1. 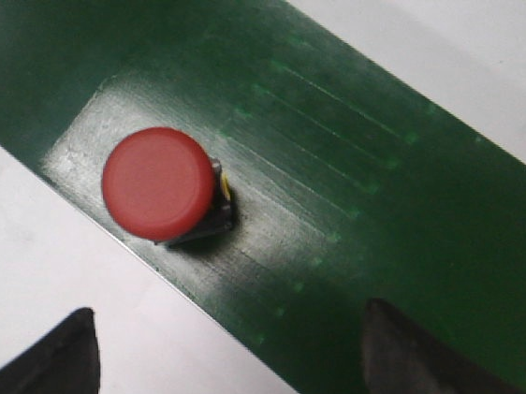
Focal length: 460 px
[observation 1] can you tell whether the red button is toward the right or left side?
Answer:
left
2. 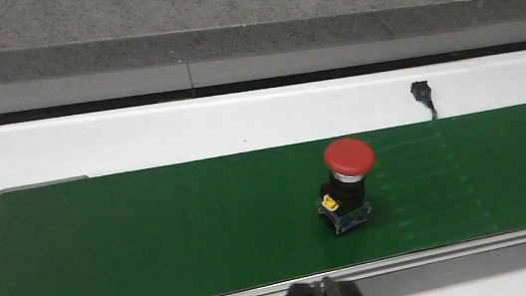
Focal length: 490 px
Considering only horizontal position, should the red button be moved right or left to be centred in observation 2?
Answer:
left
